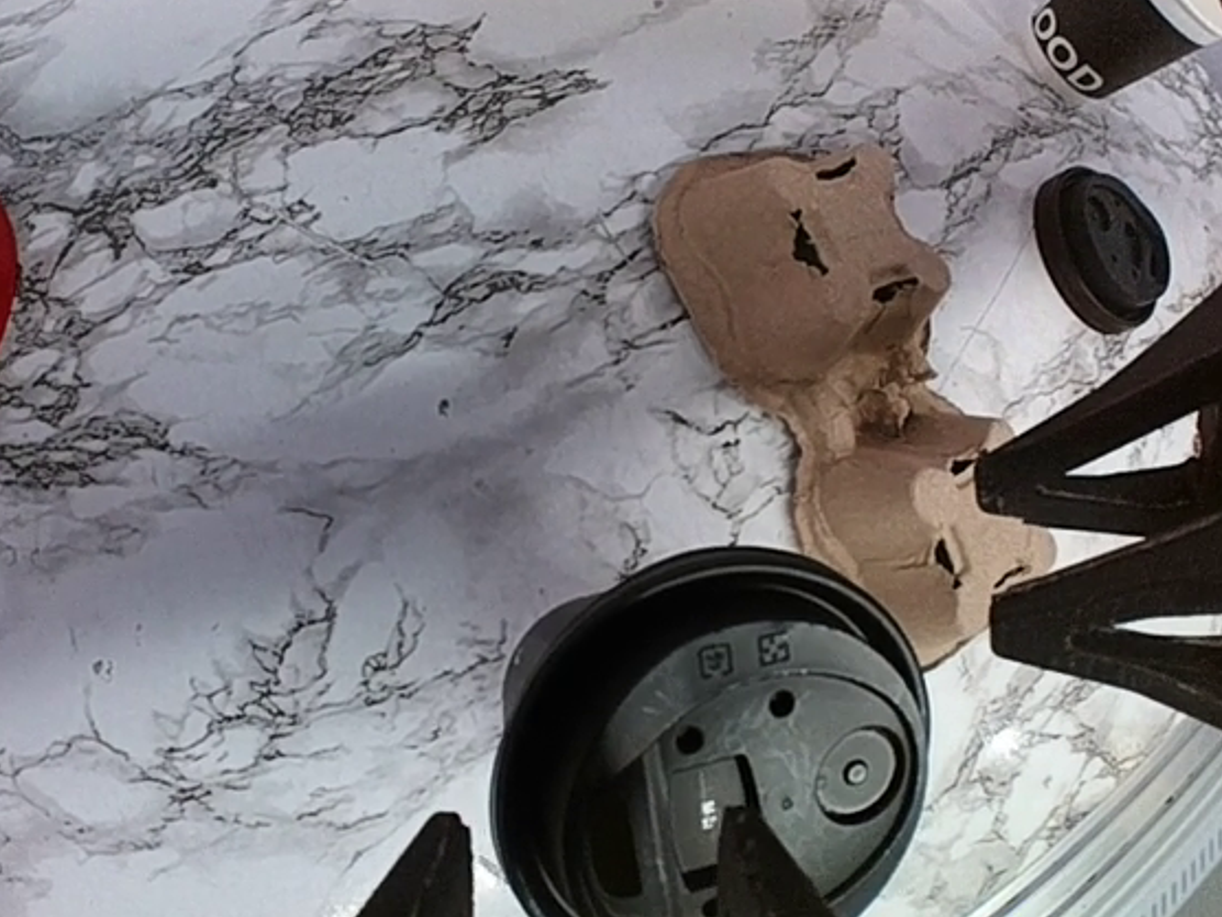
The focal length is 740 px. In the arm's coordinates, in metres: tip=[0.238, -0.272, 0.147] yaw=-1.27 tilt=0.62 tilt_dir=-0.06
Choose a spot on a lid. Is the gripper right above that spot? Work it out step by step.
Lid: pixel (1104, 245)
Where the gripper would land: (568, 805)
Error right in the image ~ 0.286 m
Error up in the image ~ 0.177 m
Image right, in the arm's axes = (cos(yaw), sin(yaw)) = (cos(-1.27), sin(-1.27)) = (0.296, -0.955)
Image up, in the arm's axes = (-sin(yaw), cos(yaw)) = (0.955, 0.296)
Move = error right * image right + error up * image up = 0.286 * (0.296, -0.955) + 0.177 * (0.955, 0.296) = (0.254, -0.221) m
Target = tip + move = (0.238, -0.272) + (0.254, -0.221) = (0.492, -0.493) m
Length of the move = sqrt(0.254**2 + (-0.221)**2) = 0.337 m
Lined up (within 0.02 m)? 0.337 >= 0.02, so no
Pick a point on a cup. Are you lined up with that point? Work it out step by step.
Cup: pixel (1137, 7)
Where the gripper would land: (568, 805)
Error right in the image ~ 0.300 m
Error up in the image ~ 0.293 m
Image right, in the arm's axes = (cos(yaw), sin(yaw)) = (cos(-1.27), sin(-1.27)) = (0.296, -0.955)
Image up, in the arm's axes = (-sin(yaw), cos(yaw)) = (0.955, 0.296)
Move = error right * image right + error up * image up = 0.300 * (0.296, -0.955) + 0.293 * (0.955, 0.296) = (0.369, -0.200) m
Target = tip + move = (0.238, -0.272) + (0.369, -0.200) = (0.607, -0.472) m
Length of the move = sqrt(0.369**2 + (-0.200)**2) = 0.420 m
Lined up (within 0.02 m)? 0.420 >= 0.02, so no
